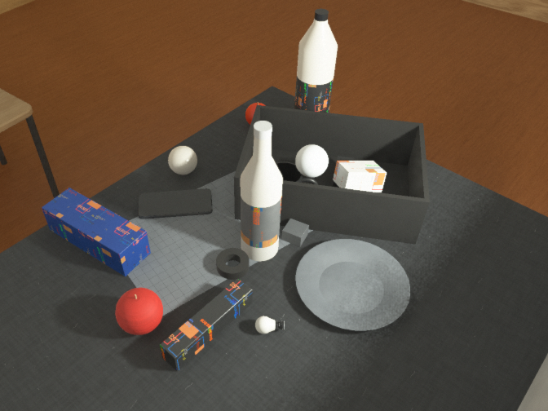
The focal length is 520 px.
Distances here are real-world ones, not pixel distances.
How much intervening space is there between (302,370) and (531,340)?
41.0cm

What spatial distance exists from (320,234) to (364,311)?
203 mm

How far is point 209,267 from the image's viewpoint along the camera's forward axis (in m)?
1.02

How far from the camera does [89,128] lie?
263.0cm

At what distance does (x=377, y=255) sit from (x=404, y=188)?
0.759 ft

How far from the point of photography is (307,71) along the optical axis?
1.21 metres

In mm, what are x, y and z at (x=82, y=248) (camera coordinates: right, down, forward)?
(-384, 86, 1036)

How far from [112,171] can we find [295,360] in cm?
175.3

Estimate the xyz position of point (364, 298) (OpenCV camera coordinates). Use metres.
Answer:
(0.169, 0.174, 0.983)

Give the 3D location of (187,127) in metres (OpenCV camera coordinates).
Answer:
(-0.444, -0.399, 2.662)

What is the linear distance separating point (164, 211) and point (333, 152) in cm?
43.3

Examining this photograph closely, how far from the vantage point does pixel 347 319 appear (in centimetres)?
94.1

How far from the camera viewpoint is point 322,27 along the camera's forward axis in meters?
1.16

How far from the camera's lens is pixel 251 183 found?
90.9cm

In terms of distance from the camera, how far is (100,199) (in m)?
1.15

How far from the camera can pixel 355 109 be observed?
282.6 centimetres

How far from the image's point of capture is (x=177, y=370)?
0.86 metres

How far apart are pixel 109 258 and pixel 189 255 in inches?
6.10
